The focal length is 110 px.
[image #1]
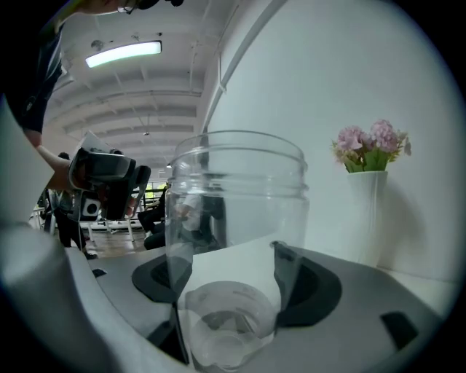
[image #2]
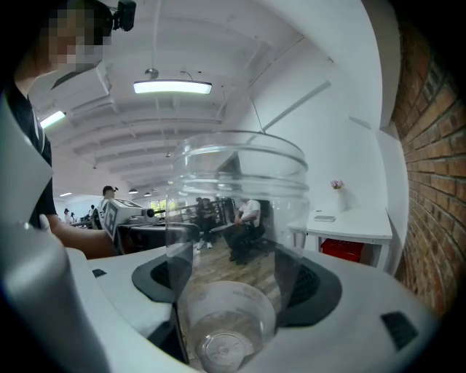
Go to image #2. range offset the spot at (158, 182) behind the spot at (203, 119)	281 cm
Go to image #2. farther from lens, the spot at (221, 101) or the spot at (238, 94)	the spot at (221, 101)
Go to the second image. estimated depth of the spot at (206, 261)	6 cm
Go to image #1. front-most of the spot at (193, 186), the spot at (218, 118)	the spot at (193, 186)
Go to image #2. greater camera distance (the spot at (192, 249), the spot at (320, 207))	the spot at (320, 207)
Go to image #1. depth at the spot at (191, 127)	426 cm
